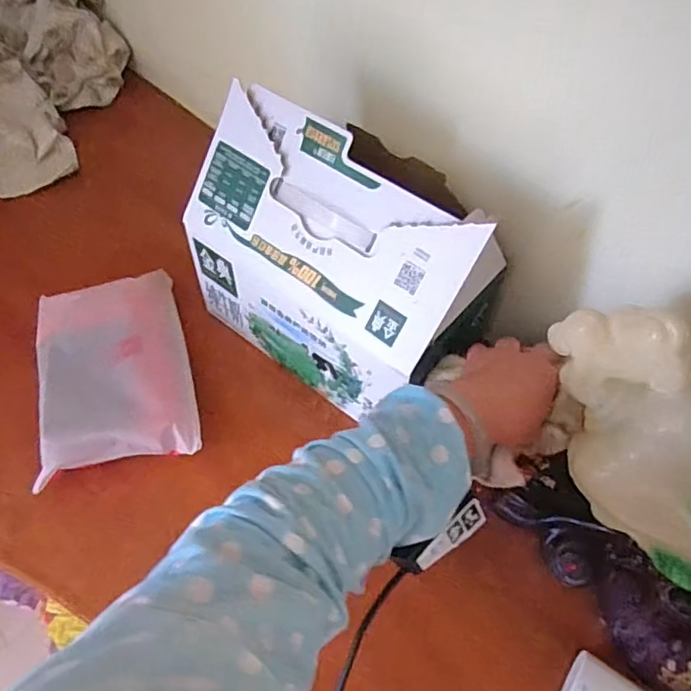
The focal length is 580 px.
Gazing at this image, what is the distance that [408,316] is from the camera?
1.563 feet

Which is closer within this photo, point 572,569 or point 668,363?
point 668,363

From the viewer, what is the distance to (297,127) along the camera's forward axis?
1.675 feet

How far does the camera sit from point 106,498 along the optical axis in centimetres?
57.2

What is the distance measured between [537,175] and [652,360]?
10.02 inches

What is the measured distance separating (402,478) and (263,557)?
10.3cm

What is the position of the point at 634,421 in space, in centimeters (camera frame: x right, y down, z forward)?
(18.8, 4.9, 37.9)

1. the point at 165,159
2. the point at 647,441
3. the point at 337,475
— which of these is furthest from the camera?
the point at 165,159

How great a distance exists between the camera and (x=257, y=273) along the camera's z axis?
559mm

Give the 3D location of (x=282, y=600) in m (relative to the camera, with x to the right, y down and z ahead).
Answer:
(-0.029, 0.118, 0.271)

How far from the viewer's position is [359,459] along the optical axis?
346mm

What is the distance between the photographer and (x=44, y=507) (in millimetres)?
561

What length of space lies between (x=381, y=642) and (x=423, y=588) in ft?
0.18

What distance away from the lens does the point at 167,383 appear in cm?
58.2

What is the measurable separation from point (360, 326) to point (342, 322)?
2.0cm

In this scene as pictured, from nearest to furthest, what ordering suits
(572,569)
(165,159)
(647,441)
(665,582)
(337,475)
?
1. (337,475)
2. (647,441)
3. (665,582)
4. (572,569)
5. (165,159)

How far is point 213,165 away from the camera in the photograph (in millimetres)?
550

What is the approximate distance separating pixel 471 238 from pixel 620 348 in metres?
0.13

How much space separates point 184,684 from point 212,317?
51.2 cm

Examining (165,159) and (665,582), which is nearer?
(665,582)

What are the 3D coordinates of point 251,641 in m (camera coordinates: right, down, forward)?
(-0.039, 0.123, 0.242)

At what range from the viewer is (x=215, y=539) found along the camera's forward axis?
0.934ft
